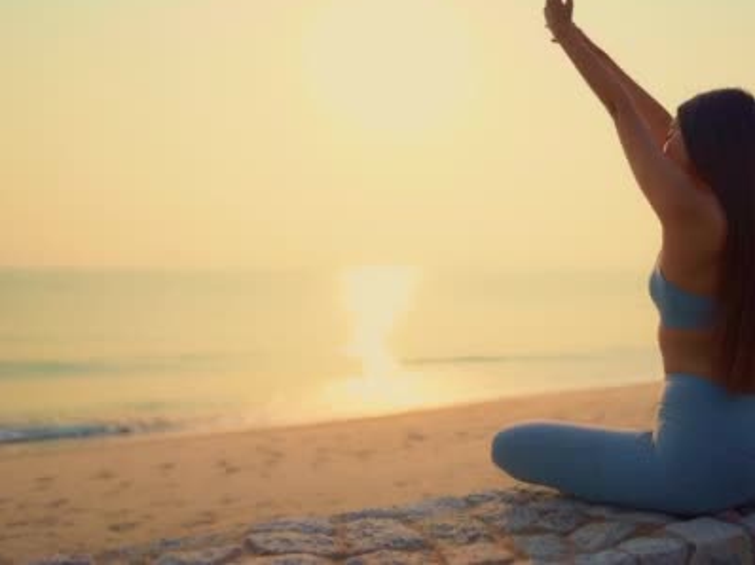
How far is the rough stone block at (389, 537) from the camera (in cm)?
363.5
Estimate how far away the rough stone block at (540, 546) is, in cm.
342.8
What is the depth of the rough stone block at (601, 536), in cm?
346.4
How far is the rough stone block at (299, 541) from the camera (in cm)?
353.7
